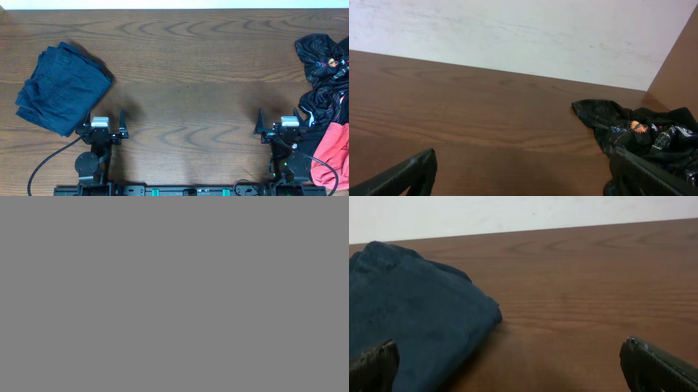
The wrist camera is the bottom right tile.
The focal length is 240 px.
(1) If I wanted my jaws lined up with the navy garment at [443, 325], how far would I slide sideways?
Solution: left 6.7cm
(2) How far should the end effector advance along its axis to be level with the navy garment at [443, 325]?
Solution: approximately 11.7cm
